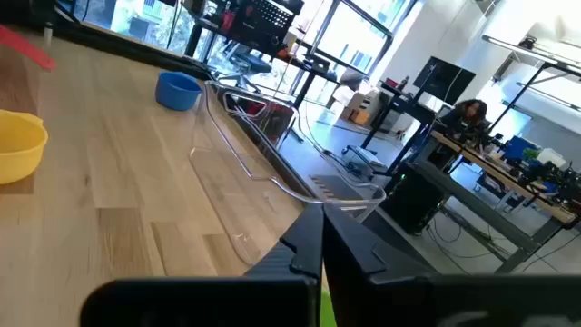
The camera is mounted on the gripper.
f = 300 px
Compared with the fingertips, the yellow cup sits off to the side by 10 inches to the left.
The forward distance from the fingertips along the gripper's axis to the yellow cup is 7 inches.
